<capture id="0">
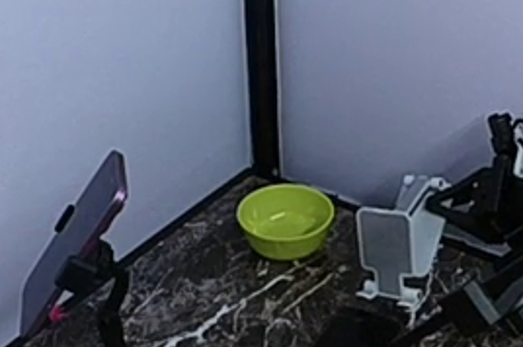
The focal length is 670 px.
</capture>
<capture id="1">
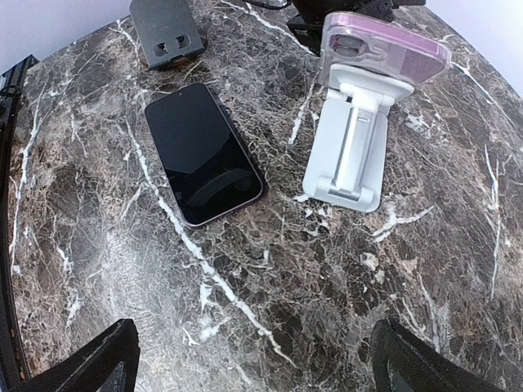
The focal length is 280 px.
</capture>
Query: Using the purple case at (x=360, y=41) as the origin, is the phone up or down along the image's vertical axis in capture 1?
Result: down
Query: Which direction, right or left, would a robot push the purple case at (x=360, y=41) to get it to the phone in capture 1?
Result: left
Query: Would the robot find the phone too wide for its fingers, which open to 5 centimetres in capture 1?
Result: yes
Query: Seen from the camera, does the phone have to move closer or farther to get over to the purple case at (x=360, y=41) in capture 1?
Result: closer
